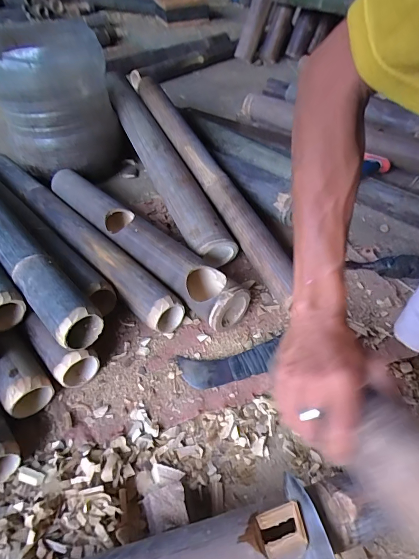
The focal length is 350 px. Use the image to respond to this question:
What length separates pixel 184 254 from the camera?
534 millimetres

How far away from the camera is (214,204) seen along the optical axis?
62.9 centimetres

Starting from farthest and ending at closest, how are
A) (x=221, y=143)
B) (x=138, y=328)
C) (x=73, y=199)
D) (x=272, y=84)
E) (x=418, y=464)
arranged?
(x=272, y=84) → (x=221, y=143) → (x=73, y=199) → (x=138, y=328) → (x=418, y=464)

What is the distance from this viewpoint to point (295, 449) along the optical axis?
42.8 centimetres

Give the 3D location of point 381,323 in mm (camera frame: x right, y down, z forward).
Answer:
(252, 64, 532)

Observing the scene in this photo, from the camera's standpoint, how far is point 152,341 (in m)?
0.514

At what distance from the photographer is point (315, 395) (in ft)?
1.002

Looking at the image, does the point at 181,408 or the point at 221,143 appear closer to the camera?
the point at 181,408

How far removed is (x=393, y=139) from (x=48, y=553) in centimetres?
87.4

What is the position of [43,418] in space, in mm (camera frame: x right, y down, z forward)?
(-211, 176, 442)

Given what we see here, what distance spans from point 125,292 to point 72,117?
414 mm

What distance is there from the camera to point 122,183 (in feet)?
2.678

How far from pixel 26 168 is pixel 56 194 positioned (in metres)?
0.148

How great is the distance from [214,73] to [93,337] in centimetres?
117.4

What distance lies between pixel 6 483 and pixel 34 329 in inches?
7.05

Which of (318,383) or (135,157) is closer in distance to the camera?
(318,383)

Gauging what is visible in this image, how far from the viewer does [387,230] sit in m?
0.680

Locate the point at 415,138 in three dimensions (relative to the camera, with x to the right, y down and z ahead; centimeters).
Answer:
(42.6, -29.2, 74.4)

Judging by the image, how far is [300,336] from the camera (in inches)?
13.48

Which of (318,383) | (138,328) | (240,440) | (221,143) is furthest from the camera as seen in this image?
(221,143)

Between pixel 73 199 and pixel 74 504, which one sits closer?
pixel 74 504

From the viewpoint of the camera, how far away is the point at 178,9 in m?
1.714

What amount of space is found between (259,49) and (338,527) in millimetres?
1338
